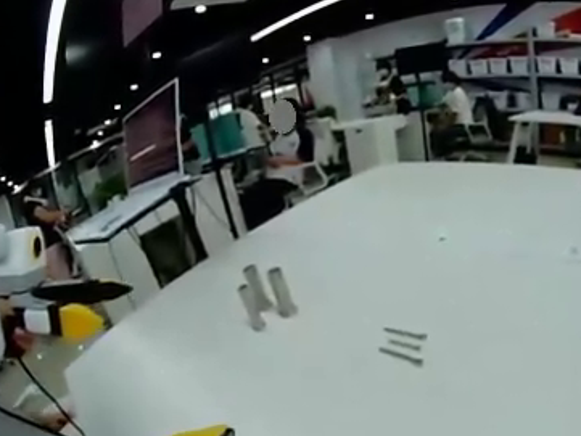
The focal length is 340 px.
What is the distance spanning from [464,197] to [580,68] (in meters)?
4.78

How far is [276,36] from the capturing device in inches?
236.24

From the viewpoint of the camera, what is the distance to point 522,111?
4084 mm

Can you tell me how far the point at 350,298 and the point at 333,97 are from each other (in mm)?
6103

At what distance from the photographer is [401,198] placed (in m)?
0.79

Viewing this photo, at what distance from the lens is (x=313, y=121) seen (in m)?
3.55

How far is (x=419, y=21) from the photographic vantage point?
16.247 ft

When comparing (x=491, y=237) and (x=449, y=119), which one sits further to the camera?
(x=449, y=119)

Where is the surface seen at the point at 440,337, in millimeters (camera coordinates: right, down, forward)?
(154, 124, 315)

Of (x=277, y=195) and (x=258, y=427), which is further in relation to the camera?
(x=277, y=195)

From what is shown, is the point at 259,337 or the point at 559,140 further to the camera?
the point at 559,140

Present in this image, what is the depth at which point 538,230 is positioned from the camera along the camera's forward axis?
464 millimetres

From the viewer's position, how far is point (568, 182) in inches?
25.77

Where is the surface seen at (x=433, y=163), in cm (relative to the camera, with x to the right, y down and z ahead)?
(47.6, -20.1, 109.1)

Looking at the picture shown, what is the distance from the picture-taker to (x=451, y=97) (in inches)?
149.54

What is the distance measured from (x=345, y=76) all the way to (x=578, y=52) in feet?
13.27

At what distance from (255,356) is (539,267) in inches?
15.57

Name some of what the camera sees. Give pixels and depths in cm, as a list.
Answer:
- table (403, 345): 32.4 cm
